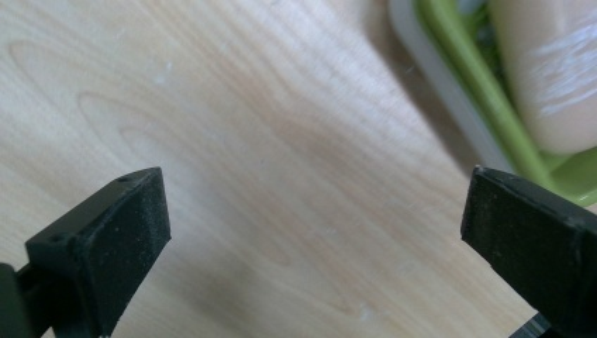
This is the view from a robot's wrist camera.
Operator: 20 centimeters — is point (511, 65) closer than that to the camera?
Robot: Yes.
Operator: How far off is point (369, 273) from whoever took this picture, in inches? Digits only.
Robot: 6.6
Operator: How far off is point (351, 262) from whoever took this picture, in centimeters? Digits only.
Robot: 16.5
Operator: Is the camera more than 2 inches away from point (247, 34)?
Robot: Yes.
